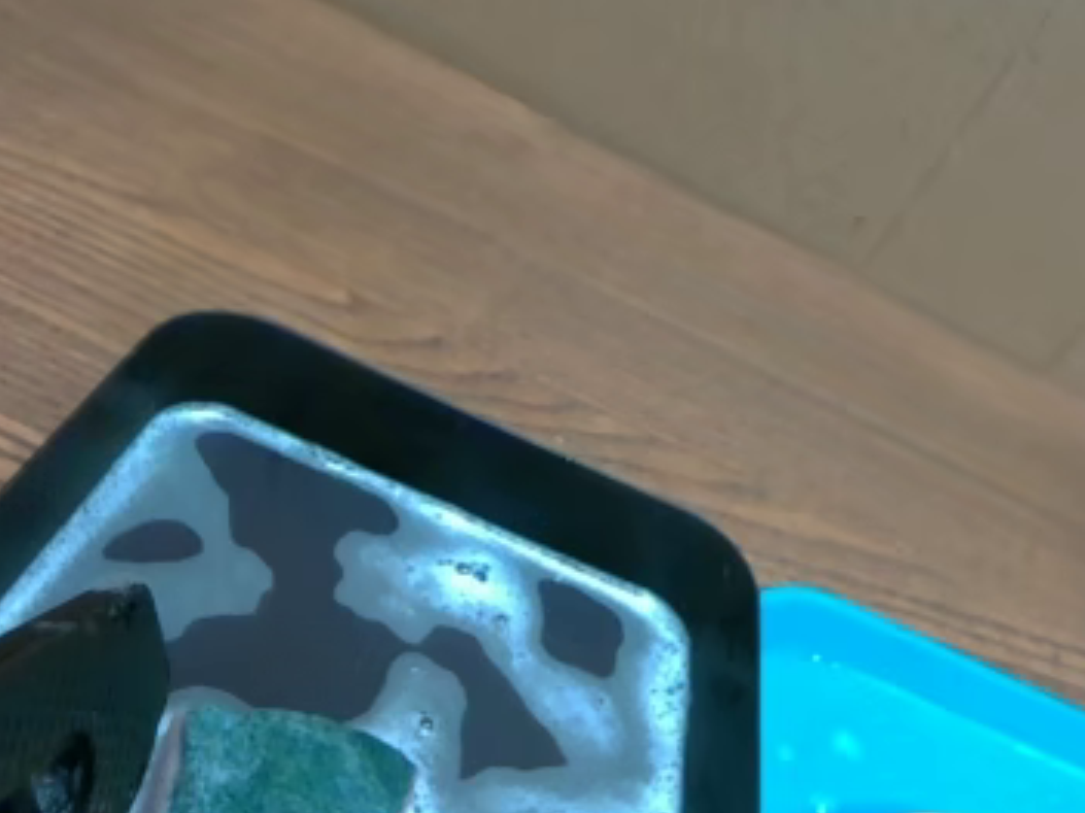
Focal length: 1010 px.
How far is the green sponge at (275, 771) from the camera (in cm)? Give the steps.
True size ≈ 4.7 cm
Edge pixels: (177, 771), (412, 771)
Apparent size = 412 - 177 = 235 px
Depth = focal length * true size / apparent size = 1010 * 4.7 / 235 = 20.2 cm
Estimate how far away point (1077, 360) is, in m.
0.665
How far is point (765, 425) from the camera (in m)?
0.454
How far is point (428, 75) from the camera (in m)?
0.577
